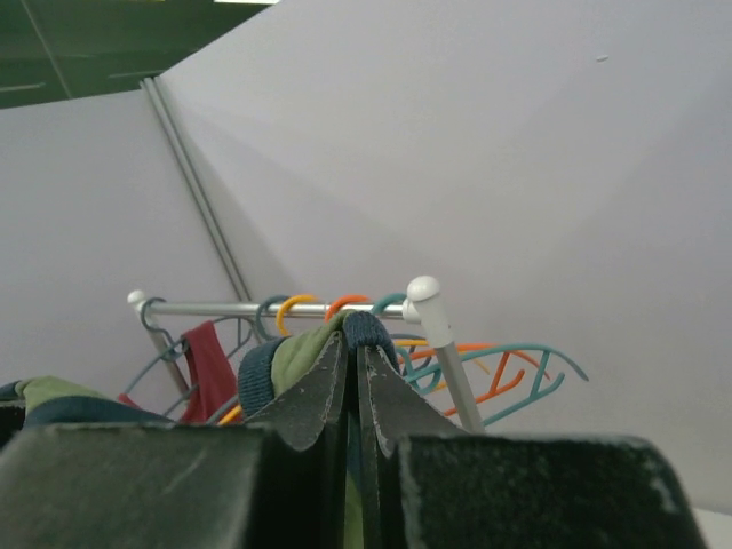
* **camera-to-spot at pixel (x=103, y=325) distance:** 32.9 in
* **camera-to-spot at pixel (x=565, y=307) distance:** 26.9 in
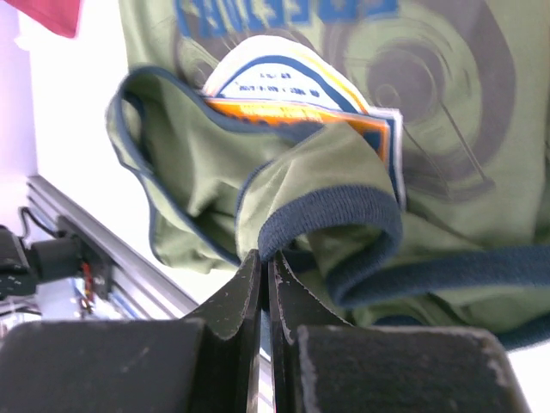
* **camera-to-spot at pixel (x=206, y=68) distance:** 9.8 in
* **camera-to-spot at pixel (x=410, y=309) distance:** 7.0 in
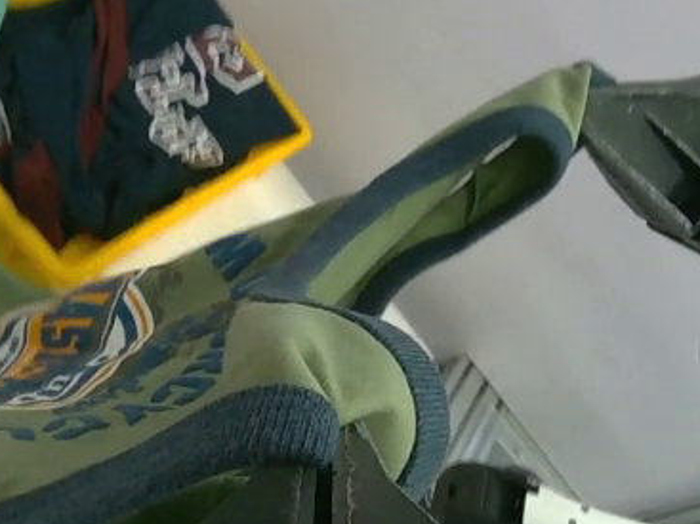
* **camera-to-spot at pixel (x=498, y=513) distance:** 21.5 in
* **camera-to-spot at pixel (x=20, y=88) distance:** 21.7 in
